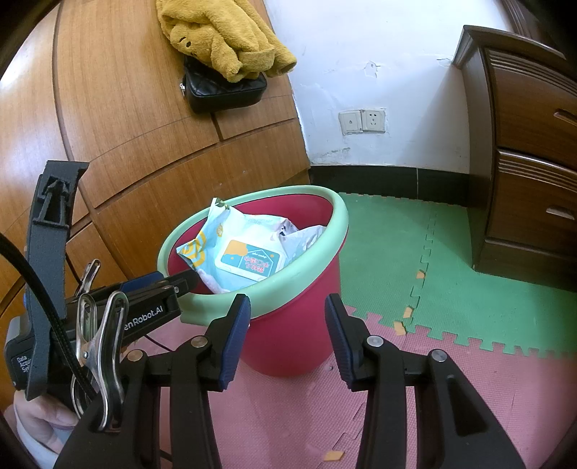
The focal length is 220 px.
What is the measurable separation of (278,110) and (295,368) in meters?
0.799

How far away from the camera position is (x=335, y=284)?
0.255m

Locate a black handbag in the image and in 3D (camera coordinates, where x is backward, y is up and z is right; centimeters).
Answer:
(223, 90), at (-42.4, 36.0, -15.5)

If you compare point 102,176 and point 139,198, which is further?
point 139,198

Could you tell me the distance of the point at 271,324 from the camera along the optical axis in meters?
0.209

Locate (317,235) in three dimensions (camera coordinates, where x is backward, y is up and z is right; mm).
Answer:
(-307, 9, 40)

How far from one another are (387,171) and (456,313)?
0.590 meters

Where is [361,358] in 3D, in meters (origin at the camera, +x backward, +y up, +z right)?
(-0.072, -0.044, 0.028)

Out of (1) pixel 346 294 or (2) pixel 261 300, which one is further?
(1) pixel 346 294

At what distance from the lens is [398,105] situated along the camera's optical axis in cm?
58.4

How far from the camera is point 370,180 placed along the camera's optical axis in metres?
0.820

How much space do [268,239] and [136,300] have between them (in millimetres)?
263

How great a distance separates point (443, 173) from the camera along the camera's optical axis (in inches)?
24.25

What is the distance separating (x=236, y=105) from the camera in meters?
0.500

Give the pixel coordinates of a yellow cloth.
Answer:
(223, 39)

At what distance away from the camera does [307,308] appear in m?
0.223

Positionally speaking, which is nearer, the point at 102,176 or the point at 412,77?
the point at 102,176

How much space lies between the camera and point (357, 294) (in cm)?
45.4

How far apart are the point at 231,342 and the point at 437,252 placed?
1.873 feet
